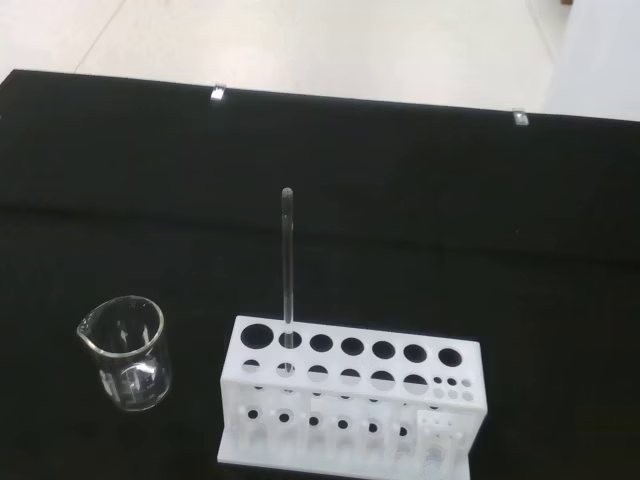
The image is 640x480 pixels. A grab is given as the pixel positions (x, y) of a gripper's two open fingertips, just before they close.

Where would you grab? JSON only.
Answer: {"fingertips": [[74, 359], [175, 330]]}

